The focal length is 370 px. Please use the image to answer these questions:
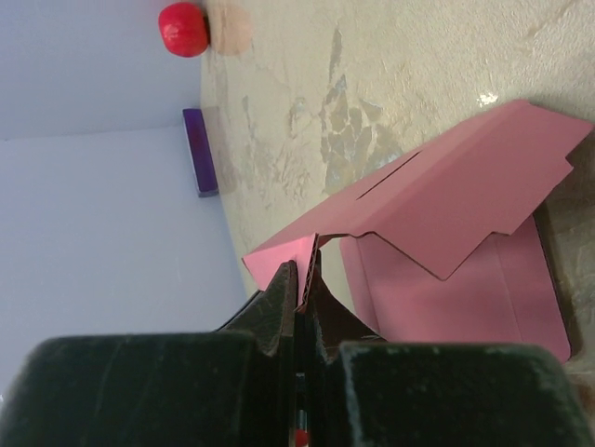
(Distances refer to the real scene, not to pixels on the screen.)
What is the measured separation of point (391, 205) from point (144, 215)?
74.3 centimetres

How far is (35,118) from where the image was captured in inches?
27.50

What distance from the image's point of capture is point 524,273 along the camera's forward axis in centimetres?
14.1

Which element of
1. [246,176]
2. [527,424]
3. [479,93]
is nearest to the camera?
[527,424]

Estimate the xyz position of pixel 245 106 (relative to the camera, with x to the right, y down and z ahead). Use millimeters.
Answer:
(-74, -153, 458)

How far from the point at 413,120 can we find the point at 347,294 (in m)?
0.155

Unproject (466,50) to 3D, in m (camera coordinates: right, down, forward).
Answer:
(0.065, -0.071, 0.145)

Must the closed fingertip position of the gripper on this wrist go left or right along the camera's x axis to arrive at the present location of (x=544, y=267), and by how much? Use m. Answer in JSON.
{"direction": "right", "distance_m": 0.089}

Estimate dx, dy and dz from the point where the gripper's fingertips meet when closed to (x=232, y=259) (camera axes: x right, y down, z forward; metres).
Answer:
(-0.152, 0.046, 0.629)

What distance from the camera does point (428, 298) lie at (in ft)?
0.658

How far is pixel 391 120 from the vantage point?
19.7 centimetres

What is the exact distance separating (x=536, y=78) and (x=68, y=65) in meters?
0.726

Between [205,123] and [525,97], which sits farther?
[205,123]

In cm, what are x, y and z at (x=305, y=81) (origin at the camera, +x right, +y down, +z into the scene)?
(0.0, -11.6, 28.6)

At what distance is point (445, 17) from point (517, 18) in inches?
1.36

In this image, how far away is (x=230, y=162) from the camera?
61.6cm

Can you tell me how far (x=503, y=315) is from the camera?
0.154 meters

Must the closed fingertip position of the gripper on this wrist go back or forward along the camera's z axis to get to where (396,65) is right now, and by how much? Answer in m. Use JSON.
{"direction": "forward", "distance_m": 0.036}

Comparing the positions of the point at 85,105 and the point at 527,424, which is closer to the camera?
the point at 527,424

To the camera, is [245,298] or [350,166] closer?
[350,166]

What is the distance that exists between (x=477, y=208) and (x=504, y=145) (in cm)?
2.5

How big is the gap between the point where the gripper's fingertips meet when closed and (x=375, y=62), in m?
0.127

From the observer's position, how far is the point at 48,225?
0.707 m

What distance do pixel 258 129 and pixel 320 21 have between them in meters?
0.193

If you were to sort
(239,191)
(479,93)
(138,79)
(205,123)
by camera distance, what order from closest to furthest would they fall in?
(479,93), (239,191), (138,79), (205,123)

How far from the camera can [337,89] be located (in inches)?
9.60

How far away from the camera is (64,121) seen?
2.393ft
